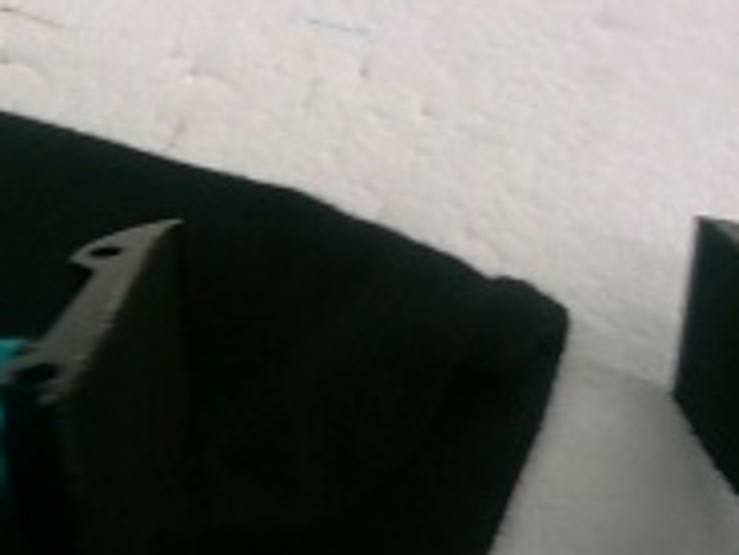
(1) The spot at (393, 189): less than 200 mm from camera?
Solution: Yep.
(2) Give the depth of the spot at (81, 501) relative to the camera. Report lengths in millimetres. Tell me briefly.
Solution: The camera sees the spot at (81, 501) at a depth of 74 mm.
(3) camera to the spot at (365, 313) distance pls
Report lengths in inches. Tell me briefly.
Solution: From the lens, the spot at (365, 313) is about 4.2 in away.
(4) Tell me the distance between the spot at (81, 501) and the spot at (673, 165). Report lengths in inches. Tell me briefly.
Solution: The distance separating the spot at (81, 501) and the spot at (673, 165) is roughly 3.7 in.
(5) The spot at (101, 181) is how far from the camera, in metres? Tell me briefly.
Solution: The depth of the spot at (101, 181) is 0.122 m.
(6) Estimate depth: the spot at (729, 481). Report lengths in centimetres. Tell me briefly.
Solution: The distance from the camera to the spot at (729, 481) is 9.1 cm.
